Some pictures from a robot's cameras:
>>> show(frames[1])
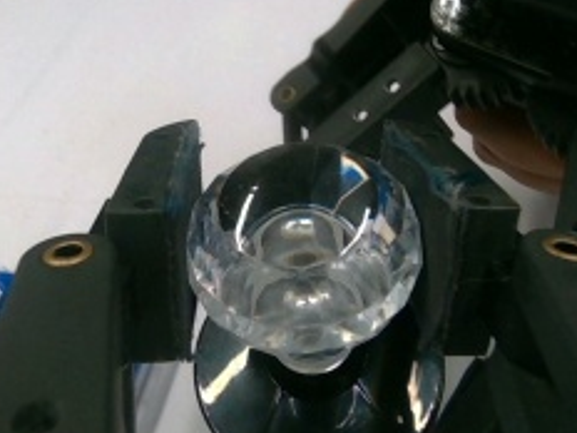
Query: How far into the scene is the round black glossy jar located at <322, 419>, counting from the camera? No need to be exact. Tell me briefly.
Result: 10 cm or so.
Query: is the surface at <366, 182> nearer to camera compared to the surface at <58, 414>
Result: No
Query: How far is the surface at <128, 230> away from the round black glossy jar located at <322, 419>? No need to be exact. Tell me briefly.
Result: Roughly 5 cm in a straight line.
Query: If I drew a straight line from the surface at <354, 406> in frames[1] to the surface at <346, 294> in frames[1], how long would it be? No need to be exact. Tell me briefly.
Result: roughly 3 cm
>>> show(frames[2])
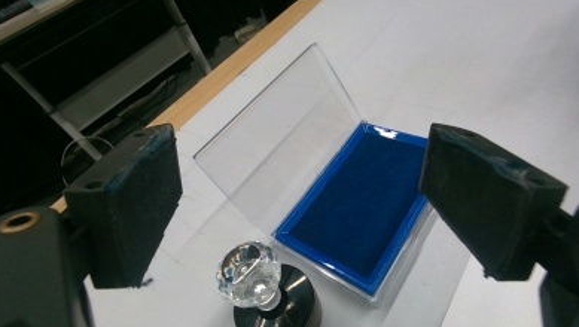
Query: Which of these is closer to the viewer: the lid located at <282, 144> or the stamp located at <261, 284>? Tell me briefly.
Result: Closer: the stamp
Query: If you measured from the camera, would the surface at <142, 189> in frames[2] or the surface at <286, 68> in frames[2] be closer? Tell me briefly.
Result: The surface at <142, 189> in frames[2], I think.
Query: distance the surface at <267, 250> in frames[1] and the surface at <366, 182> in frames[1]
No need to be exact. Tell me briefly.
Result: It comes to 2 cm.
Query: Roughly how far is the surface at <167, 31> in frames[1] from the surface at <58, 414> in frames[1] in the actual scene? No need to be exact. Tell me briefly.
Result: Looks like 35 cm.
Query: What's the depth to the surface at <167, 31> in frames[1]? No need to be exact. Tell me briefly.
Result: Around 36 cm.
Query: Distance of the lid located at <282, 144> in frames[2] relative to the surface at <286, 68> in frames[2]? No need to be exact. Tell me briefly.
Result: Just about 6 cm.
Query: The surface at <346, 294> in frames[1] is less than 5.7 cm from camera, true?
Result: No
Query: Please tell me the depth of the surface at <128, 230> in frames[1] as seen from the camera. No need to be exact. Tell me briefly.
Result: 8 cm or so.
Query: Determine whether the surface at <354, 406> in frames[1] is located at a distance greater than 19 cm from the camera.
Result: No
